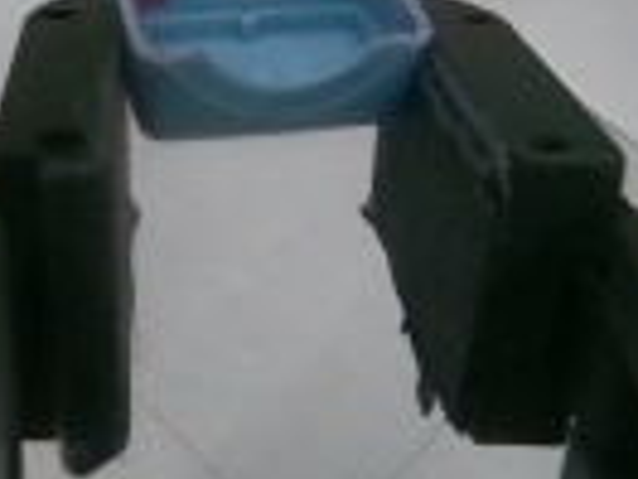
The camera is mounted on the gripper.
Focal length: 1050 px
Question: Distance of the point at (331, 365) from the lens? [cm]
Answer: 17.0 cm

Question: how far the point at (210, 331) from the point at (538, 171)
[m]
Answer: 0.098 m

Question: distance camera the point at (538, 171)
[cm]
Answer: 7.9 cm

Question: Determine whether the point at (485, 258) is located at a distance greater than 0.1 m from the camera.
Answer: nope

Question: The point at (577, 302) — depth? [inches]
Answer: 3.3 in

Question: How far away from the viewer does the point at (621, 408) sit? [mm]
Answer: 78 mm

